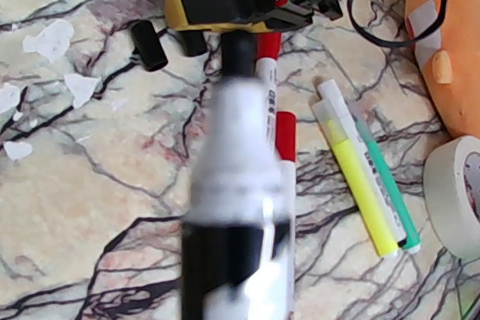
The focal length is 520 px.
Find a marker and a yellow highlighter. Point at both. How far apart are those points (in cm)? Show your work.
Marker: at (238, 222), depth ≈ 5.9 cm
Yellow highlighter: at (346, 156), depth ≈ 38.1 cm
Difference in the image plane ≈ 8.8 cm
Depth difference = 38.1 - 5.9 = 32.2 cm
Total distance = sqrt(difference in the image plane^2 + depth difference^2) = sqrt(8.8^2 + 32.2^2) = 33.4 cm
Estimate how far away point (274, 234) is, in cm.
6.1
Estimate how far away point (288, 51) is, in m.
0.402
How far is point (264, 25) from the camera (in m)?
0.326
